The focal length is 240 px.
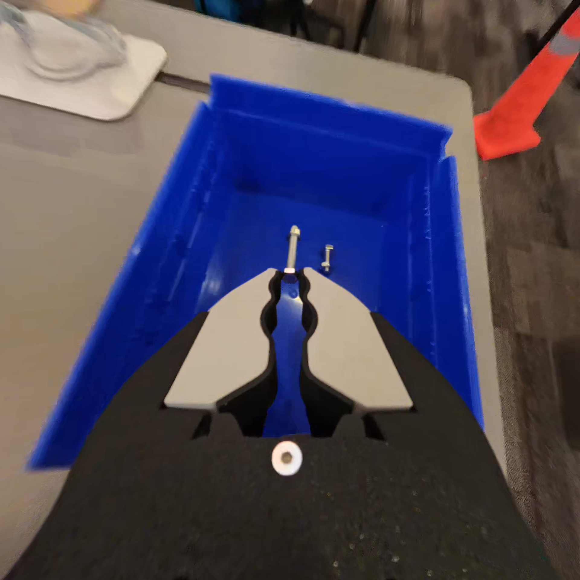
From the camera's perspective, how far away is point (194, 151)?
7.37 inches

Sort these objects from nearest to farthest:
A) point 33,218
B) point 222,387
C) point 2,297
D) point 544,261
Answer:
1. point 222,387
2. point 2,297
3. point 33,218
4. point 544,261

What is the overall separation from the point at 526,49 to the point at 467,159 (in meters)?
2.657

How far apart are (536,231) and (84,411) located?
1.798m

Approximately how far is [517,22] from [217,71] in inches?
122.02

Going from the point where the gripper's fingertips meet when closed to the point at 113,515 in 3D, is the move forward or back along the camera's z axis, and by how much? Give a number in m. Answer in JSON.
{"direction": "back", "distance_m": 0.102}

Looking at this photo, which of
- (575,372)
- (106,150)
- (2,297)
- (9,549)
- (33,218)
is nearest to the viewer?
(9,549)

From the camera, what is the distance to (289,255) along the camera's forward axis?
5.85 inches

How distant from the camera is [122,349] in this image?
0.144 meters

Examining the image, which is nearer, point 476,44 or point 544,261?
point 544,261

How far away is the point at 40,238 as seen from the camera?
0.247 m

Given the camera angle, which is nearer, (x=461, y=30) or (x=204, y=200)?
(x=204, y=200)

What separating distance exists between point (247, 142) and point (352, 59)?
313mm

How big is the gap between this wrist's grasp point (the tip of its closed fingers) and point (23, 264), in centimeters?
27.4

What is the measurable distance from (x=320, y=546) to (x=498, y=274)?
4.800 ft

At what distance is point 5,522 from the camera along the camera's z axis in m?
0.174

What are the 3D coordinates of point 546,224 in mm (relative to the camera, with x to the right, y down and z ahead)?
(1336, -342, 1265)

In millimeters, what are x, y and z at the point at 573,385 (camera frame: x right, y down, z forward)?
(1156, 388, 991)

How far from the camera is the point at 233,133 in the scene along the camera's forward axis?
0.238m

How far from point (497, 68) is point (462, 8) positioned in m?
0.747

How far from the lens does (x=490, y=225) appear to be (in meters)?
1.227

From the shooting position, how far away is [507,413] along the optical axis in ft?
3.057

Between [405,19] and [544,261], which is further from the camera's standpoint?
[405,19]

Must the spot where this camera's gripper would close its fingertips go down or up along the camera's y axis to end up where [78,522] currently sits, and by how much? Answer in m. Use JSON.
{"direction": "down", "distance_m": 0.051}

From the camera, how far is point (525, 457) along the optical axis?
34.91 inches

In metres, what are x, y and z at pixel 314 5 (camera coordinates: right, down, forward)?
(0.179, -2.035, 1.743)

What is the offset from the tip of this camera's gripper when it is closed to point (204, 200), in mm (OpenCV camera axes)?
(-77, -71, 75)
